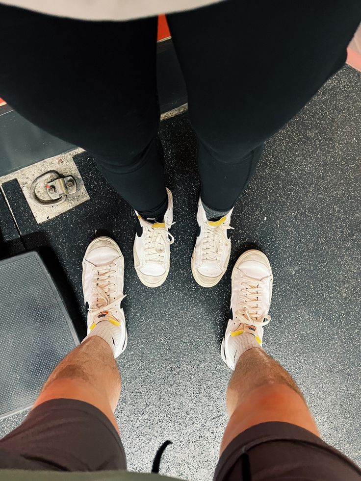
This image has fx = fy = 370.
The real width of the metal anchor bracket is roughly 8.9cm.
The white nike sneaker at <105, 291> is roughly 9.7cm across.
The real-world length of the white nike sneaker at <105, 291> comes to approximately 29.9cm.
In terms of distance to the camera, between the metal anchor bracket and the black drawstring cord at <159, 456> the larger belongs to the metal anchor bracket.
The white nike sneaker at <105, 291> appears at a camera distance of 92.4cm.
